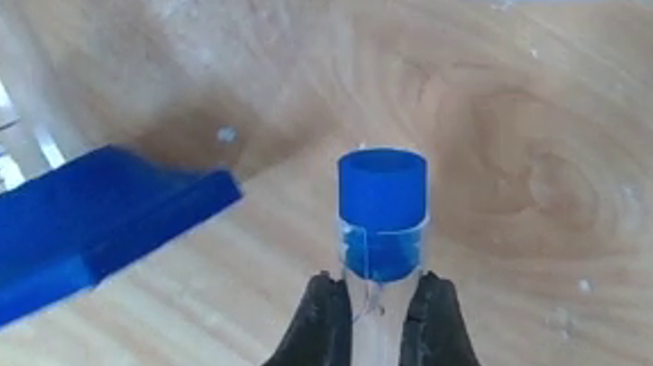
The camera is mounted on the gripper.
wondering how long the blue cap at pixel (x=381, y=173) is

1.8 centimetres, roughly.

i need the depth for the blue cap at pixel (x=381, y=173)

Its depth is about 13.4 centimetres.

Would you mind estimating how wide the blue cap at pixel (x=381, y=173) is?

It measures about 1.2 centimetres.

